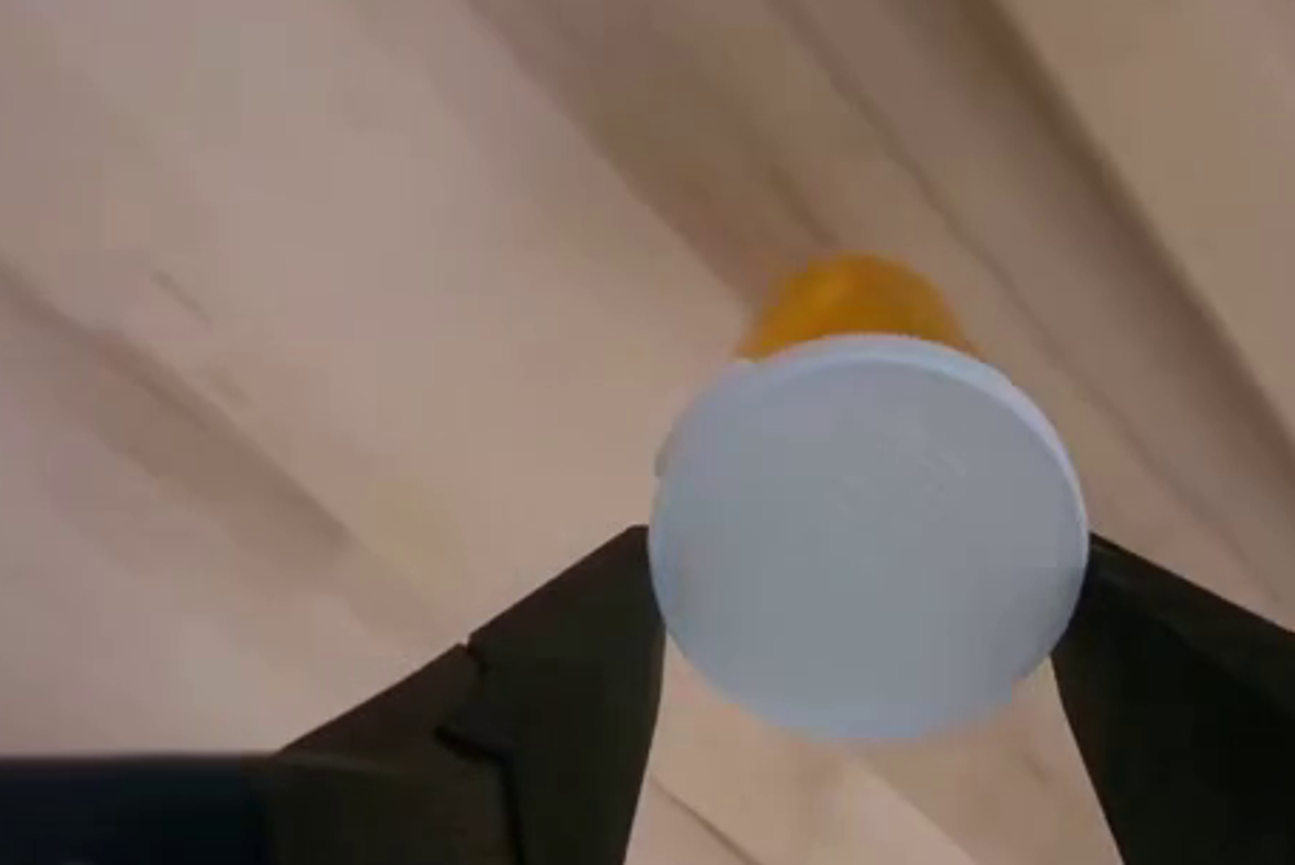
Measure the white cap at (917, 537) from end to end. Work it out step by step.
True size ~ 4.3 cm
Edge pixels: (650, 537), (1086, 537)
Size in the image = 1086 - 650 = 436 px
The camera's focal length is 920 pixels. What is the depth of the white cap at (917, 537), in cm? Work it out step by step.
Depth = focal length * true size / size in the image = 920 * 4.3 / 436 = 9.1 cm
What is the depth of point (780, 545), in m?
0.09
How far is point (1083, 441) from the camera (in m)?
0.24
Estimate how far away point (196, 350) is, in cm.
20.8
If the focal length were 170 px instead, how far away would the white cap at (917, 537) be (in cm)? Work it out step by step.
Depth = focal length * true size / size in the image = 170 * 4.3 / 436 = 1.7 cm
